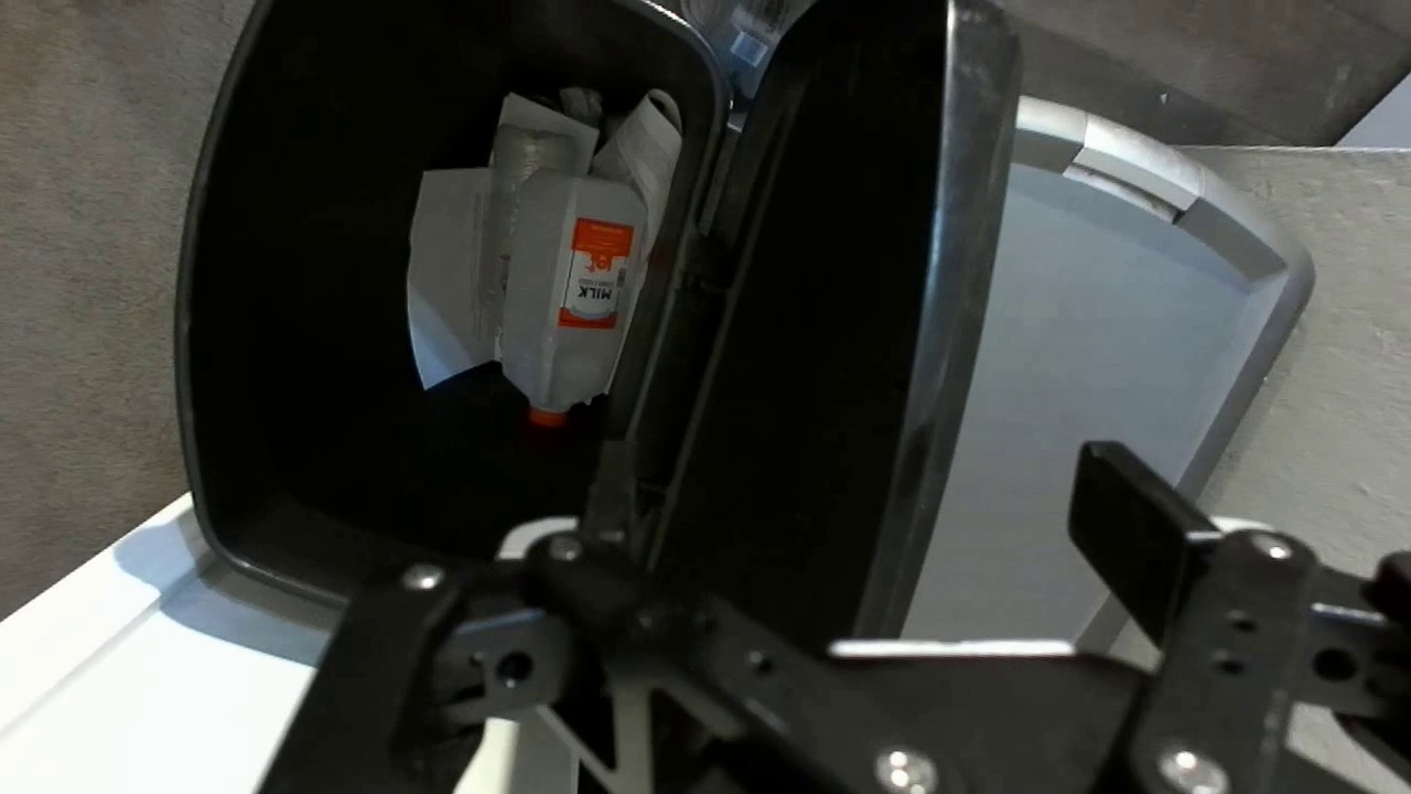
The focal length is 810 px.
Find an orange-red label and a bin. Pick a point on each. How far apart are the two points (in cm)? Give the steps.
Orange-red label: at (600, 238), depth ≈ 75.2 cm
Bin: at (776, 420), depth ≈ 38.0 cm
Difference in the image plane ≈ 20.8 cm
Depth difference = 75.2 − 38.0 = 37.2 cm
Distance = √(difference in the image plane² + depth difference²) = √(20.8² + 37.2²) = 42.6 cm
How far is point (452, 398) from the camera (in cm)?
81.5
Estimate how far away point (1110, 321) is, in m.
0.447
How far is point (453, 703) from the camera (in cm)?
11.0
